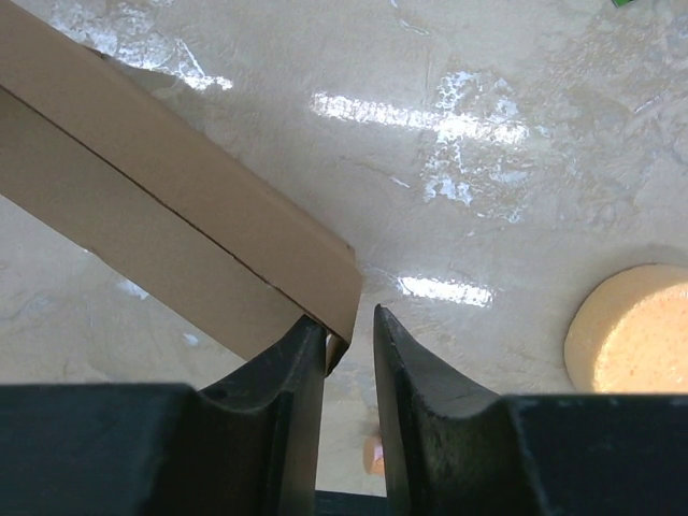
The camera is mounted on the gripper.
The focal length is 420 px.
How close are the fingertips to the box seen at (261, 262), distance-wise?
(1) 1.6 cm
(2) 3.8 cm
(3) 5.8 cm
(4) 2.4 cm

2

